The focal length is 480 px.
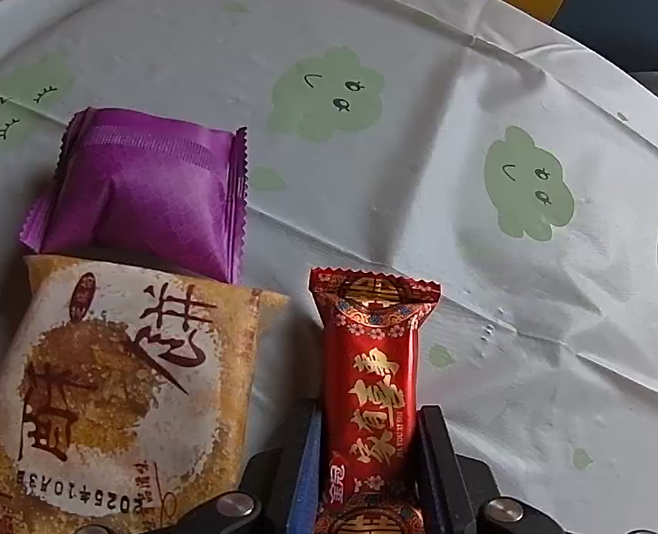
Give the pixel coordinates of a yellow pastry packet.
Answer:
(109, 403)

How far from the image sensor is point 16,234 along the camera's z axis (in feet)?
0.407

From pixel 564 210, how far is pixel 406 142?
0.239 ft

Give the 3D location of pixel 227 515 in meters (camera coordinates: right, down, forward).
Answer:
(-0.018, 0.043, 0.073)

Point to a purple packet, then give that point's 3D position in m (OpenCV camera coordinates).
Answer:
[143,199], at (-0.047, -0.017, 0.112)

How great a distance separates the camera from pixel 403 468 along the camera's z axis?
100mm

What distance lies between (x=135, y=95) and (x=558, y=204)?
176 millimetres

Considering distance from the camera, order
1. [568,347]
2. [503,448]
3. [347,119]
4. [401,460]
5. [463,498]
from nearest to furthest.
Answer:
[463,498] → [401,460] → [503,448] → [568,347] → [347,119]

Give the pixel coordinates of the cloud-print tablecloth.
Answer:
(564, 295)

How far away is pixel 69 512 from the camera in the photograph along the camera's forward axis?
0.077 metres

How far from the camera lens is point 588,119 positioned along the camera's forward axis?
0.223 meters

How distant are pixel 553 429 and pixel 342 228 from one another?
93 mm

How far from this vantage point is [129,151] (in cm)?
11.5

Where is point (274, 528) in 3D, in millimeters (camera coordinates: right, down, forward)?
(-10, 43, 70)

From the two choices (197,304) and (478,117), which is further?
(478,117)

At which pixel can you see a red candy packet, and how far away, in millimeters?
(371, 364), 110 millimeters

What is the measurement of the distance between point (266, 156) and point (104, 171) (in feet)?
0.207

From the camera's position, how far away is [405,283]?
120 mm

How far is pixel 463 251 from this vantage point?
15.7 centimetres

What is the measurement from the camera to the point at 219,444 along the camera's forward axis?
0.090 meters

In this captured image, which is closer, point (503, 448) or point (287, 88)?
point (503, 448)
